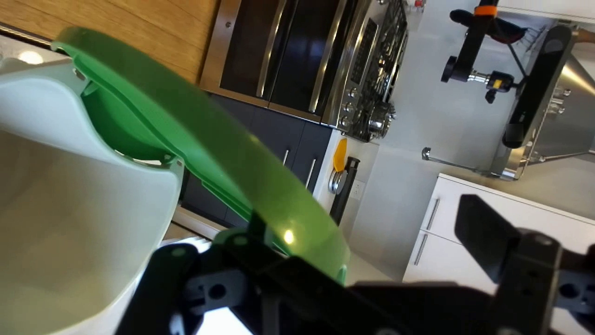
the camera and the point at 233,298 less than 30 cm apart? Yes.
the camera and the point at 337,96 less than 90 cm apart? No.
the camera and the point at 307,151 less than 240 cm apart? Yes.
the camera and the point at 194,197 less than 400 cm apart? Yes.
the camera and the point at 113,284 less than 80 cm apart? Yes.
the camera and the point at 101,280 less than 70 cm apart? Yes.
